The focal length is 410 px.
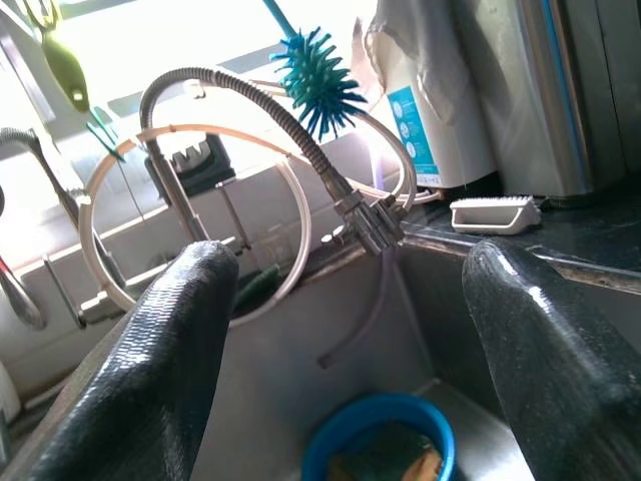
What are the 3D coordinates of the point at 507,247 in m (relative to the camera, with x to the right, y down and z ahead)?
(0.042, 0.002, 0.090)

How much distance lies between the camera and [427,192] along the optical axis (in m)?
0.474

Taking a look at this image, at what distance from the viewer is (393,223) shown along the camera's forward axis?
0.317 m

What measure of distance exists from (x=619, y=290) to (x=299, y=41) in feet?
0.947

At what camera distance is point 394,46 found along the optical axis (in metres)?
0.390

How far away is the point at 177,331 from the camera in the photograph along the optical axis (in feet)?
0.210

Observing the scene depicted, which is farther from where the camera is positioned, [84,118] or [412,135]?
[412,135]

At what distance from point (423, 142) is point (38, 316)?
0.449 m

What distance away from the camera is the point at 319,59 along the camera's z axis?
317 mm

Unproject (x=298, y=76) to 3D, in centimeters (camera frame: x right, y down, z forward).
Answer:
(-1.9, -13.0, 31.3)

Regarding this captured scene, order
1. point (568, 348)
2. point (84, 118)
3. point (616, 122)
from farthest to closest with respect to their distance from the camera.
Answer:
point (84, 118) > point (616, 122) > point (568, 348)

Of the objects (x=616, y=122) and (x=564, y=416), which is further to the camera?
(x=616, y=122)

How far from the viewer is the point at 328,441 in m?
0.447

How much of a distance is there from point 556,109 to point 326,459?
41.3cm

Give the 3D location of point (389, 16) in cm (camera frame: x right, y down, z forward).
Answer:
(6.3, -21.4, 37.7)

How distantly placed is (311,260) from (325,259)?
0.052ft

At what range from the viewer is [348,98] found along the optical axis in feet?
1.044

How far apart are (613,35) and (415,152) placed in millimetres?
202

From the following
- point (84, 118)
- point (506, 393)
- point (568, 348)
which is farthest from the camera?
point (84, 118)

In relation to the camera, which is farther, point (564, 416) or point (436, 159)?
point (436, 159)

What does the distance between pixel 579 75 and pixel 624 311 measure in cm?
18.8

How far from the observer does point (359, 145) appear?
489 millimetres

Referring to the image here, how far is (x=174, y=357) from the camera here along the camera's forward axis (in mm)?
61
